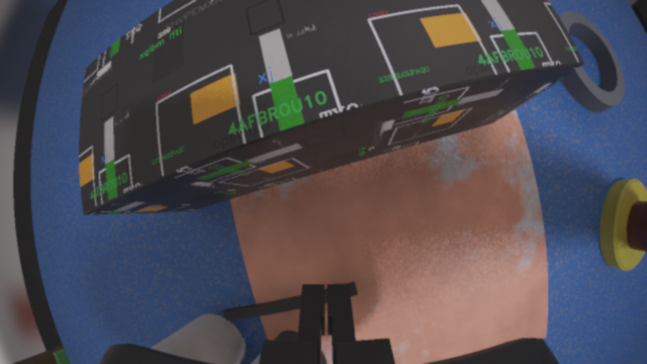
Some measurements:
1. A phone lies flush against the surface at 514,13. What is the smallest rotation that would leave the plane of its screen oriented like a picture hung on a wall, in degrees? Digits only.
90
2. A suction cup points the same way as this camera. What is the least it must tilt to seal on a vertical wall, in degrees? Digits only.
81
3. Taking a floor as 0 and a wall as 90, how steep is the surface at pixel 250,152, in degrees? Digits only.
90
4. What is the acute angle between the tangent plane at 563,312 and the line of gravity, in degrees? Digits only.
90
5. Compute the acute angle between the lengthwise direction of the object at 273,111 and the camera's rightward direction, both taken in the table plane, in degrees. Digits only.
15
